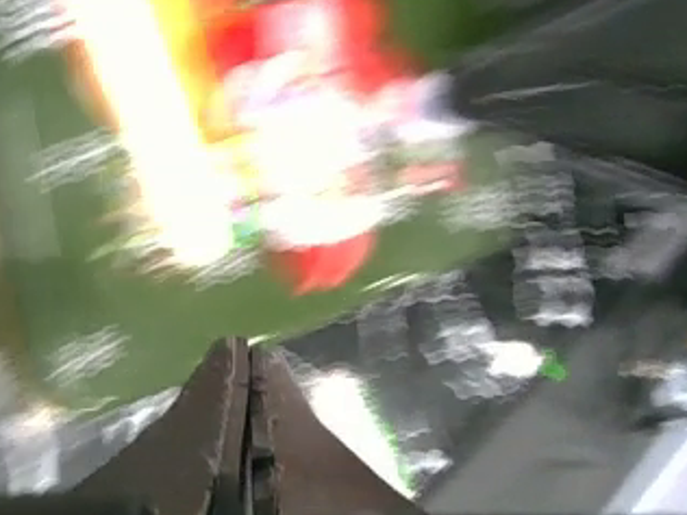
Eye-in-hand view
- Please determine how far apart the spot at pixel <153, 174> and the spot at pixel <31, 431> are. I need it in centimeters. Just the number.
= 10.4
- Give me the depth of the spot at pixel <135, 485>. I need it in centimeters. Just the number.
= 8.2
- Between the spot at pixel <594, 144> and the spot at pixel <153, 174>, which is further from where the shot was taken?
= spot at pixel <594, 144>
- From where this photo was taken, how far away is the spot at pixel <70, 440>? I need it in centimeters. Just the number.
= 25.7
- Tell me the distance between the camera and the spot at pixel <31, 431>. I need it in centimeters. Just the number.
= 24.8
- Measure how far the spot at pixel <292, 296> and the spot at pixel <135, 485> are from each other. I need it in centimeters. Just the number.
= 14.6
